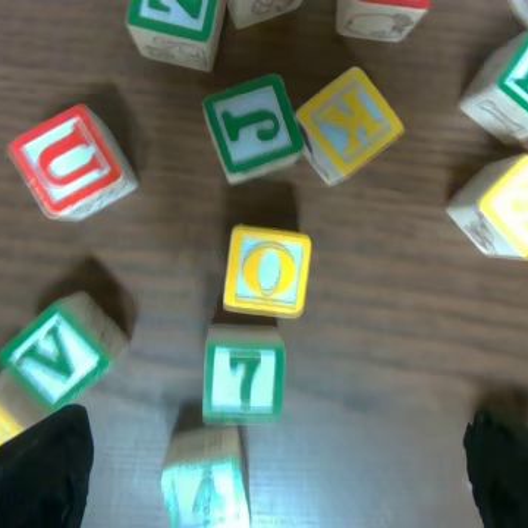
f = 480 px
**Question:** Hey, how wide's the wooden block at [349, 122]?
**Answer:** About 3.5 cm across.

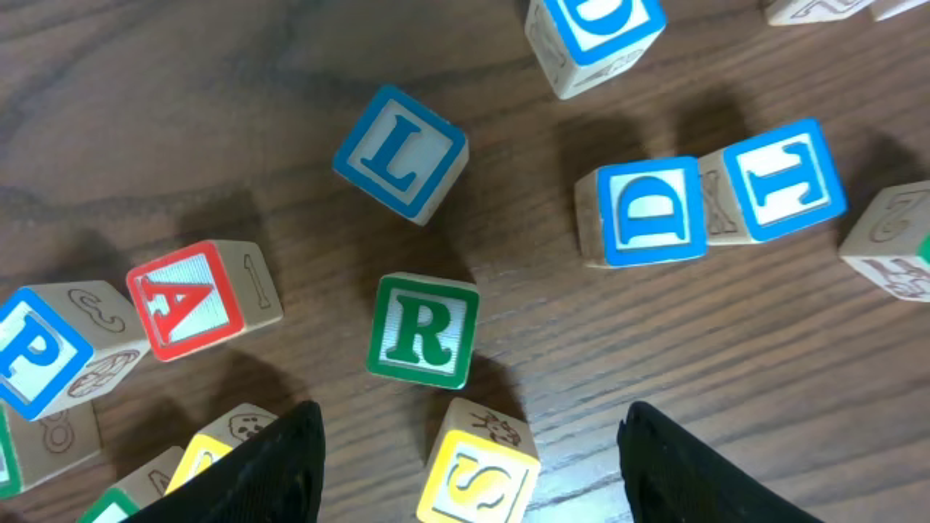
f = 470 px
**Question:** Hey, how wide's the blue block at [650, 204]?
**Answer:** About 3.0 cm across.

